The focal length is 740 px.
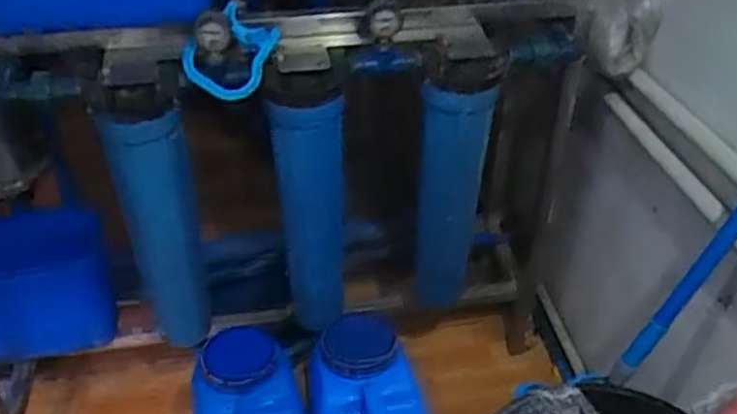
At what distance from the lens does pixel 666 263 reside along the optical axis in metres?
1.37

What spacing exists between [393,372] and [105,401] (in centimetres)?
78.2

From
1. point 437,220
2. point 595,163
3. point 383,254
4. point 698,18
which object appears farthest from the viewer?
point 383,254

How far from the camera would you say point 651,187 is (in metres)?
1.31

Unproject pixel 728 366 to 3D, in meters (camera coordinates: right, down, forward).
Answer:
(0.534, 0.236, 1.096)

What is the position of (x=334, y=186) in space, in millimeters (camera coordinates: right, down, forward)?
(-69, -41, 1476)

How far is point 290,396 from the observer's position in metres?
1.20

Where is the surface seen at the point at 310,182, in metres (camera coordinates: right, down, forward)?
(-0.112, -0.047, 1.439)

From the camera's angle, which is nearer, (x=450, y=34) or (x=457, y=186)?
(x=450, y=34)

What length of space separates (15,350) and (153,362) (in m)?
0.28

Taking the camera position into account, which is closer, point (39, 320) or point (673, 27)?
point (673, 27)

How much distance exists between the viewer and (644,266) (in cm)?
139.8

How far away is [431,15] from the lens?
114.4 centimetres

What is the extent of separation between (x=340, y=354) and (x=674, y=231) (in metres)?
0.64

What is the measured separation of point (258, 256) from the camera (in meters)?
1.68

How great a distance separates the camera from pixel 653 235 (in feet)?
4.43

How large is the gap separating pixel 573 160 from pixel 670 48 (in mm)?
283

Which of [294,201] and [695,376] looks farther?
[294,201]

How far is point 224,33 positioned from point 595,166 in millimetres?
715

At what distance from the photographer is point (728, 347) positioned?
109.3cm

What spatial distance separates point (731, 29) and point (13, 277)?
53.28 inches

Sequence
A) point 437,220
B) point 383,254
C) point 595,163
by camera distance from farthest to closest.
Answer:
point 383,254 → point 437,220 → point 595,163

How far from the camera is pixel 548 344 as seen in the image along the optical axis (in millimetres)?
1607
